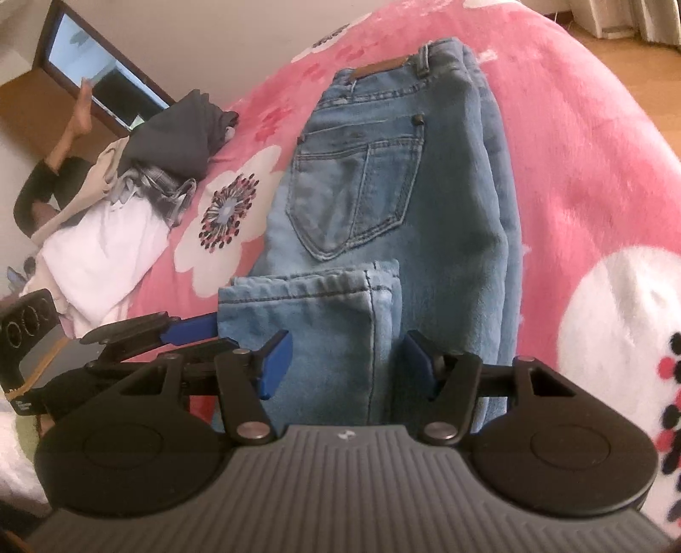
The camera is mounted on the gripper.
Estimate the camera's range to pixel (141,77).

1.458 m

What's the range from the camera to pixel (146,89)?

1.592 m

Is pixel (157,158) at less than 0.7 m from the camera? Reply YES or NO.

YES

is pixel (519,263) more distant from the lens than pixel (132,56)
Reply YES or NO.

NO

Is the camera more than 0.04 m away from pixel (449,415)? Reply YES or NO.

YES

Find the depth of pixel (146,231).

0.490 m

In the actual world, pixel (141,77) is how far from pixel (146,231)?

1.813 m

